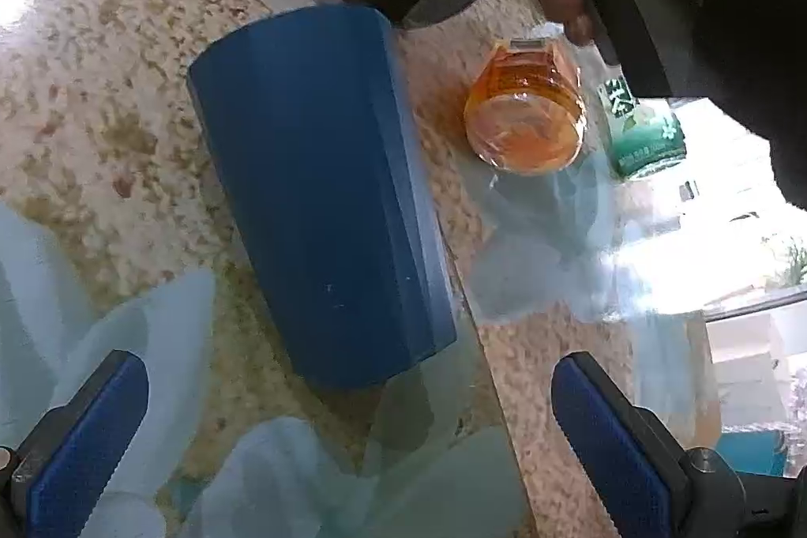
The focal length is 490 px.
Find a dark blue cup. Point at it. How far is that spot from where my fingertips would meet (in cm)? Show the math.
Where the fingertips would meet: pixel (356, 344), depth: about 13.1 cm
Dark blue cup: pixel (303, 110), depth: about 13.6 cm
Forward = object depth - fingertip depth = 13.6 - 13.1 = 0.5 cm
Right of the fingertips: about -1.5 cm
Down from the fingertips: about -6.5 cm
Total distance = sqrt(forward^2 + right^2 + down^2) = sqrt(0.5^2 + (-1.5)^2 + (-6.5)^2) = 6.7 cm
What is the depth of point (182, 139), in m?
0.182
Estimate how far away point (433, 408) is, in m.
0.209
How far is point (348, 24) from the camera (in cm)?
14.1
